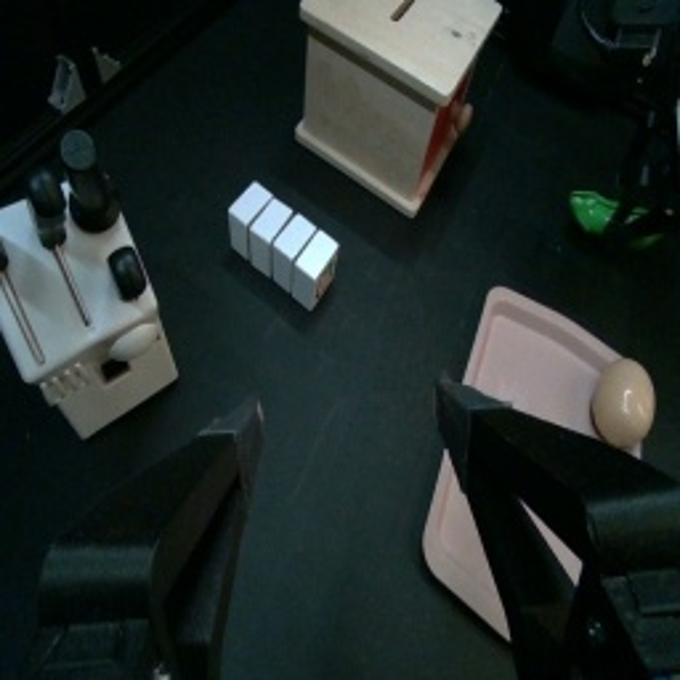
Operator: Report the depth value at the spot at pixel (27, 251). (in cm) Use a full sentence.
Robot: The spot at pixel (27, 251) is at a depth of 23.9 centimetres.
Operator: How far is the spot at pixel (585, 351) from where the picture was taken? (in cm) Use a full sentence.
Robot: Looking through the camera, the spot at pixel (585, 351) is about 39.9 centimetres away.
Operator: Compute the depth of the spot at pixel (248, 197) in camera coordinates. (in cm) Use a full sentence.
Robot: The spot at pixel (248, 197) is at a depth of 38.8 centimetres.
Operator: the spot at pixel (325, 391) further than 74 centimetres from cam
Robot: No.
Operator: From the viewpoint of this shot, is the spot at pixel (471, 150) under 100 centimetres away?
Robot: Yes.
